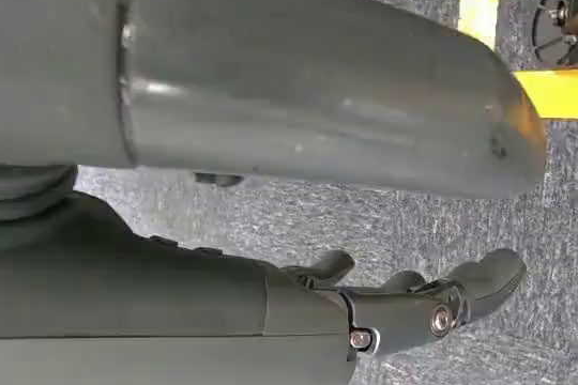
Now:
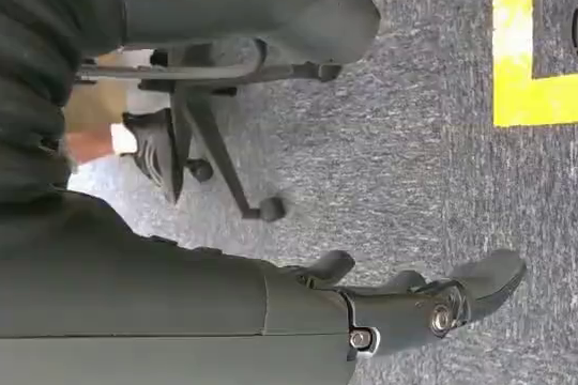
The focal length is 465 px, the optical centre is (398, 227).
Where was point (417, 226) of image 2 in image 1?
[371, 203]
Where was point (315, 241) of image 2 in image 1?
[269, 210]
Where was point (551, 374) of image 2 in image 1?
[486, 353]
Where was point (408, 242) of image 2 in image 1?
[361, 218]
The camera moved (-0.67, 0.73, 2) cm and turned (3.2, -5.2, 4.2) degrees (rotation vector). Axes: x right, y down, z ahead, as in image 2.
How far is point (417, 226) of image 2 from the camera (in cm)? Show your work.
Match in image 1: (371, 203)
Lens distortion: small
Without the rotation = (371, 203) rotated by (-3.2, 5.2, -4.2) degrees = (412, 229)
Parallax in x = 412 - 417 = -5 px, too small to triangulate
Estimated depth ≈ 78.4 cm
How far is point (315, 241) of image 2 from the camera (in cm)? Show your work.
Match in image 1: (269, 210)
Lens distortion: small
Without the rotation = (269, 210) rotated by (-3.2, 5.2, -4.2) degrees = (313, 244)
Parallax in y = 244 - 241 = 3 px, too small to triangulate
Estimated depth ≈ 98.0 cm
